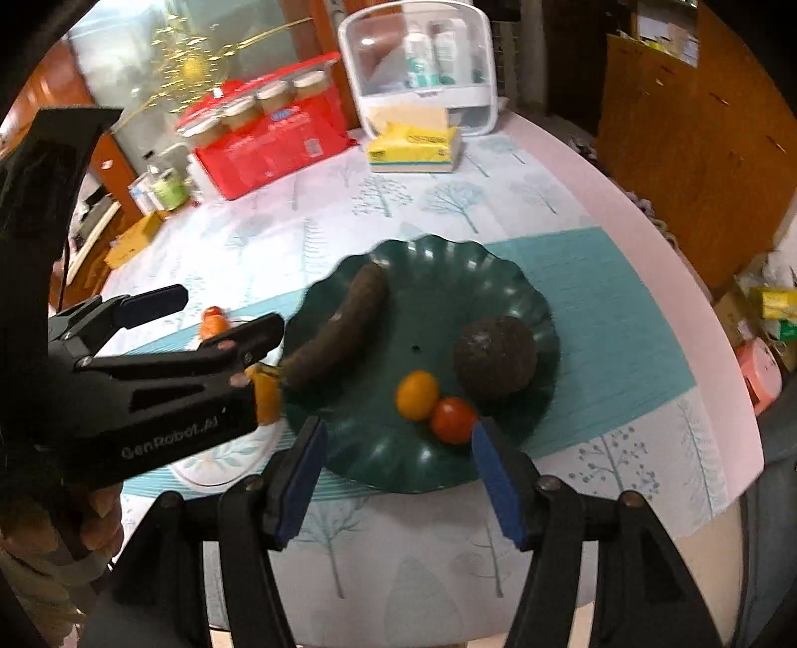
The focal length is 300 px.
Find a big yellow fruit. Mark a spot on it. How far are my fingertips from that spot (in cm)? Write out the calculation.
Where the fingertips would meet: at (402, 426), depth ≈ 12.9 cm
Big yellow fruit: at (416, 392), depth ≈ 21.2 cm
Ahead = object depth − fingertip depth = 21.2 − 12.9 = 8.3 cm
Right of the fingertips ≈ 1.1 cm
Down from the fingertips ≈ -0.2 cm
Total distance = √(ahead² + right² + down²) = √(8.3² + 1.1² + (-0.2)²) = 8.4 cm
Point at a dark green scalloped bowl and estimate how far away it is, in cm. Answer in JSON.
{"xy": [444, 284], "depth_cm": 29.0}
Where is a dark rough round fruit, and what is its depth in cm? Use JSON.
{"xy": [493, 352], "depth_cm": 19.6}
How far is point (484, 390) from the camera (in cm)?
19.6
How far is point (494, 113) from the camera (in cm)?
43.3
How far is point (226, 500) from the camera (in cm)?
6.2
